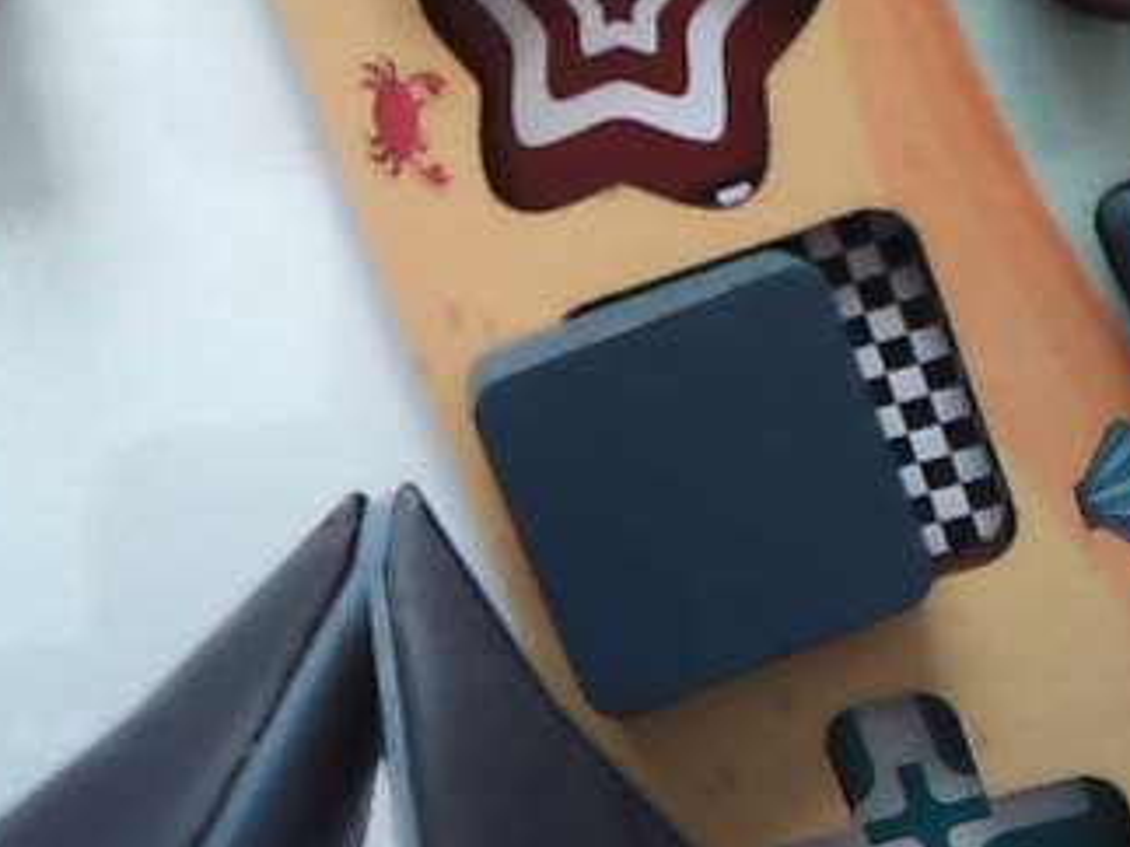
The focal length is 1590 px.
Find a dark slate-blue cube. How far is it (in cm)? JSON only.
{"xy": [683, 439], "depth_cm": 13.7}
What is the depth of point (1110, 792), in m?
0.150
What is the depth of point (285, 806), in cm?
8.5
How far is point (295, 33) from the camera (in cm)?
14.7
